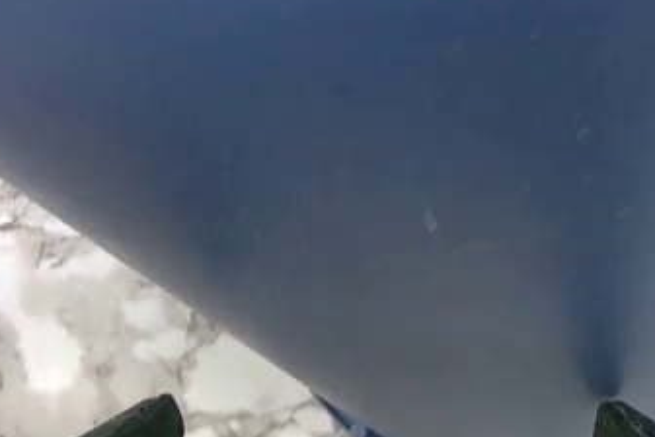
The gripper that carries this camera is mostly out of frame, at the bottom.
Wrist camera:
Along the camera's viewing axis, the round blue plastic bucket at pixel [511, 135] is 4 inches out.
